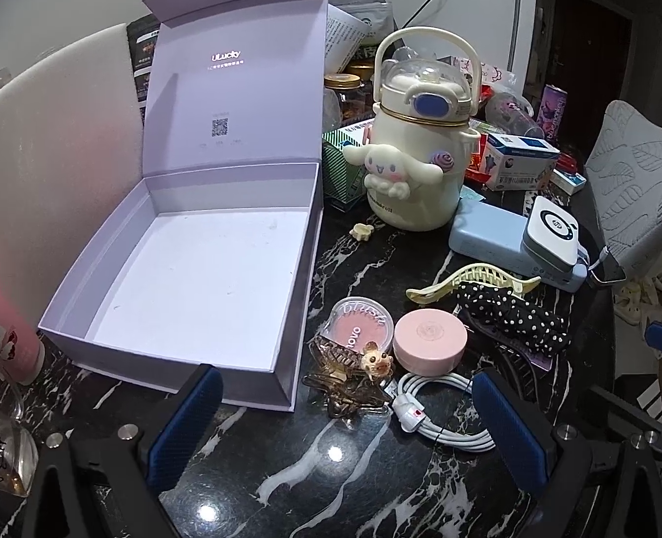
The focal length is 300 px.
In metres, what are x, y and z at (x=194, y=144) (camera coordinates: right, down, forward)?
(-0.155, -0.140, 0.295)

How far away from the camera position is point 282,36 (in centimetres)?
25.5

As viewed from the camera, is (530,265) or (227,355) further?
(530,265)

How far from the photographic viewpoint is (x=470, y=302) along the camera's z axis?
0.200 metres

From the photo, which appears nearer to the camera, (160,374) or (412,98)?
(160,374)

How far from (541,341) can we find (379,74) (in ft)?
0.824

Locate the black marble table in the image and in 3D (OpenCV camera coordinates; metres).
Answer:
(297,489), at (-0.022, 0.131, 0.146)

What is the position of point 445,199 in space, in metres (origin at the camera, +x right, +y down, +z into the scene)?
(0.106, -0.065, 0.260)

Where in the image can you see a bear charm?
(376,363)

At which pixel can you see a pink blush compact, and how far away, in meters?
[361,324], 0.218 meters

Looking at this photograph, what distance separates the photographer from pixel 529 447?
0.058 m

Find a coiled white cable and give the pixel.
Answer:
[440,410]

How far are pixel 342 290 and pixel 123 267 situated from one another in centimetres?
24.4

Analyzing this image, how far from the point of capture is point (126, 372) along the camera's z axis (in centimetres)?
17.9

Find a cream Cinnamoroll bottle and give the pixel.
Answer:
(415, 154)

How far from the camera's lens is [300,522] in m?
0.130

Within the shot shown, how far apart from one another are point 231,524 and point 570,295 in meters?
0.349

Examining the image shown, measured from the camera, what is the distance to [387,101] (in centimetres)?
22.4

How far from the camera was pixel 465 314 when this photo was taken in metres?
0.200

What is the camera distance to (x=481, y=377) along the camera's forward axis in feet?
0.318

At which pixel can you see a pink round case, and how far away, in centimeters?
(430,341), 18.6 centimeters

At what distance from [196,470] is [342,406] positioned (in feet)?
0.359
